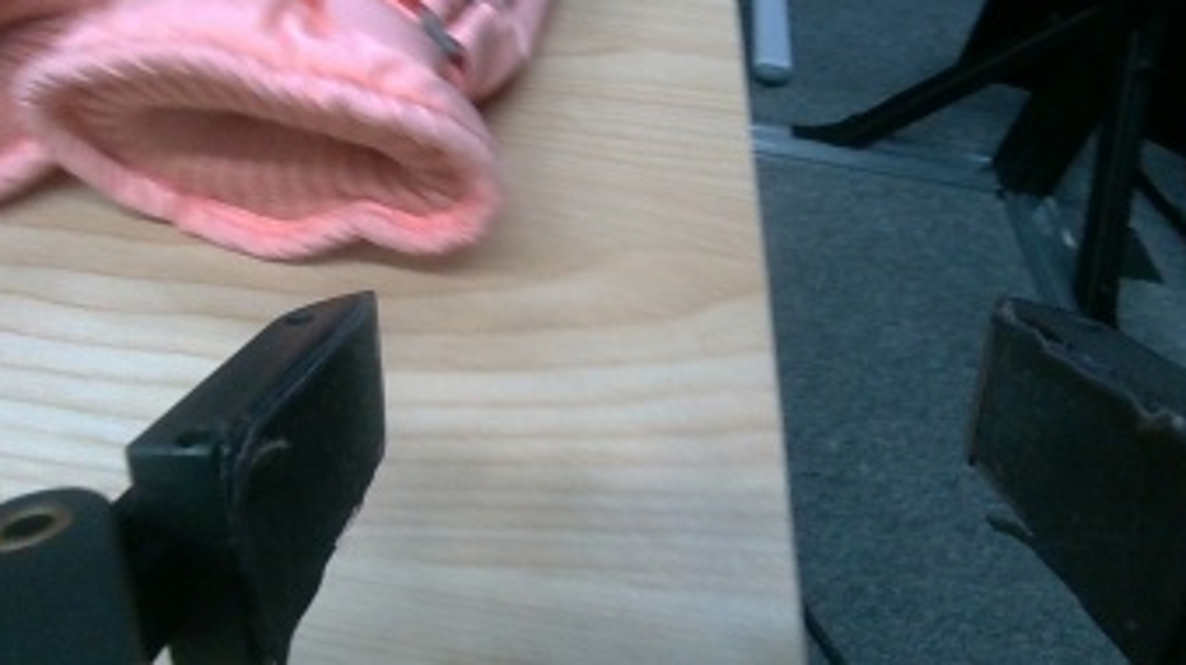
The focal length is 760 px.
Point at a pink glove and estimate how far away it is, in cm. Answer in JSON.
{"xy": [253, 103], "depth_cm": 14.6}
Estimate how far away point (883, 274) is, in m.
1.08
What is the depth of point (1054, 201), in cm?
123.0
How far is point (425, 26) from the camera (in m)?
0.16
